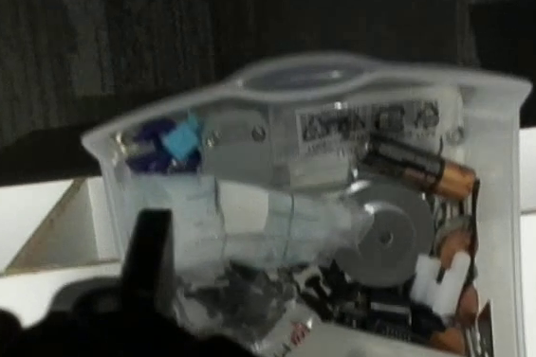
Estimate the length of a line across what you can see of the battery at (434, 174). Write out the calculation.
Physical size ≈ 4.9 cm
Edge pixels: (363, 149), (473, 188)
Size in the image = √((473 − 363)² + (188 − 149)²) = 117 px
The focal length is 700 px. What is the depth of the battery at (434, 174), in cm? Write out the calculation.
Depth = focal length × physical size ÷ size in the image = 700 × 4.9 ÷ 117 = 29.3 cm
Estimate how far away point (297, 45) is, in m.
1.187
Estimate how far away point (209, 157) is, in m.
0.279
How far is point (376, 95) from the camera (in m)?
0.276
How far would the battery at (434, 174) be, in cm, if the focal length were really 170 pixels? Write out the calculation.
Depth = focal length × physical size ÷ size in the image = 170 × 4.9 ÷ 117 = 7.1 cm
